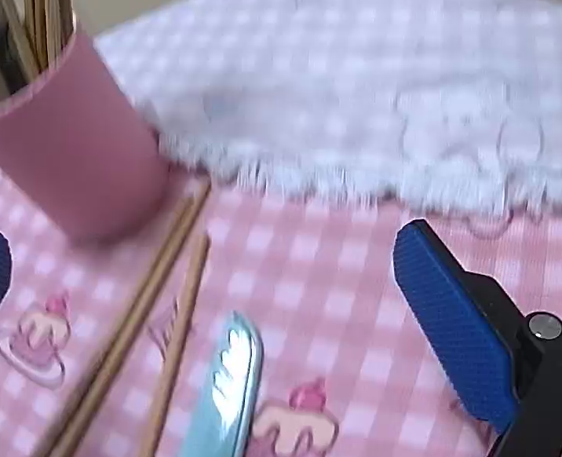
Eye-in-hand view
Determine whether the pale blue knife @ [212, 440] is located at a distance greater than 0.1 m from the camera.
=> yep
Determine whether the spot at [425, 419] is located at a distance greater than 0.076 m from the camera.
=> yep
Determine whether the pink checked counter @ [356, 299] is located at a distance greater than 0.3 m from the camera.
=> nope
Determine whether the pink cup @ [74, 148] is located at a distance greater than 0.4 m from the camera.
=> nope
